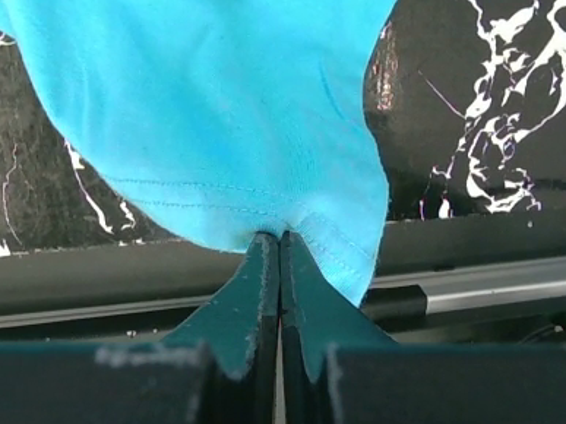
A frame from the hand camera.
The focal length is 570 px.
farther from camera: the surface at 212,313 or the surface at 331,252? Use a full sentence.
Of the surface at 212,313 and the surface at 331,252, the more remote from the camera is the surface at 331,252.
farther from camera: the surface at 563,136 or the surface at 300,40? Use a full sentence.
Of the surface at 563,136 and the surface at 300,40, the more remote from the camera is the surface at 563,136.
farther from camera: the surface at 176,132 or the surface at 541,277? Use a full sentence.
Of the surface at 176,132 and the surface at 541,277, the more remote from the camera is the surface at 541,277.
